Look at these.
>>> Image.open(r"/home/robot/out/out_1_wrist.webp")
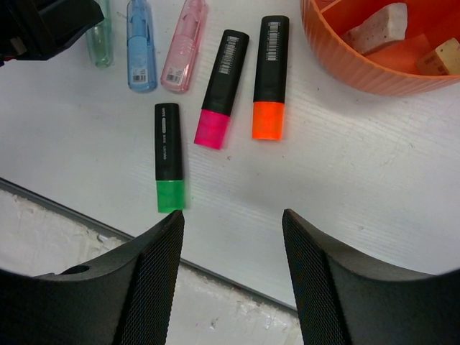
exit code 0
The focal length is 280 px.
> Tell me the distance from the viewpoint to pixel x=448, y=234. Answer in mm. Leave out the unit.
239
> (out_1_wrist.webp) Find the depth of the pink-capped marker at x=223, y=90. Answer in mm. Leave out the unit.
249
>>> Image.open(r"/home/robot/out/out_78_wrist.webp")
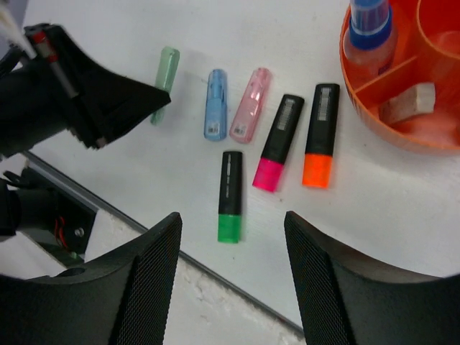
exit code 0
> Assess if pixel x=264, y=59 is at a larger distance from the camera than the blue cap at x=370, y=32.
yep
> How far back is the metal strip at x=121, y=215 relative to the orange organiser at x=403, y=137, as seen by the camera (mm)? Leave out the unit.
228
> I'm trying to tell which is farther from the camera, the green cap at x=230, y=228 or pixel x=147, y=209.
pixel x=147, y=209
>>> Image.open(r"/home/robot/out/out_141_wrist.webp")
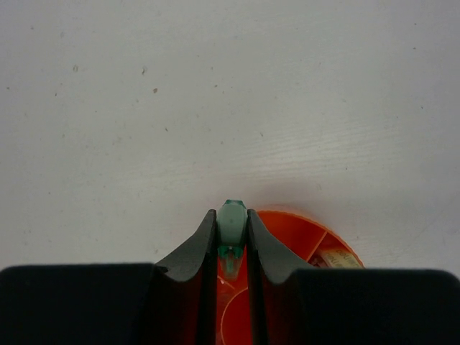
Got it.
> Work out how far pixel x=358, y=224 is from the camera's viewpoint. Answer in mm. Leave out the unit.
283
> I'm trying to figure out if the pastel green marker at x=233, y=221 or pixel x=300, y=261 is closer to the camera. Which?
pixel x=300, y=261
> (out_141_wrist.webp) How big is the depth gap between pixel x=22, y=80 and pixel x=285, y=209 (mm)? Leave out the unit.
56
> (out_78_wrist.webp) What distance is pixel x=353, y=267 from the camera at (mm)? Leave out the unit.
76
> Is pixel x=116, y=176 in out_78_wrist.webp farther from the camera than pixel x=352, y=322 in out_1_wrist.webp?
yep
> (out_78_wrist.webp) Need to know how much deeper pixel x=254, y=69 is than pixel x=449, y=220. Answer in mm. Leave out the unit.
72
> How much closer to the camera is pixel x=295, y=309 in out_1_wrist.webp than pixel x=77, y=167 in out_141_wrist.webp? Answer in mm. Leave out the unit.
63
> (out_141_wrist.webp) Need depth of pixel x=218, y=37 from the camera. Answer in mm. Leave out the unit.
310
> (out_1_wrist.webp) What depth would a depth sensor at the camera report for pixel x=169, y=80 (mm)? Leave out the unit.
259
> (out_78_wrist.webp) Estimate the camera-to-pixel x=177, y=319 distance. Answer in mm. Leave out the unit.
356
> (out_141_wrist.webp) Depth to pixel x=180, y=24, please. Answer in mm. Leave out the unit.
318
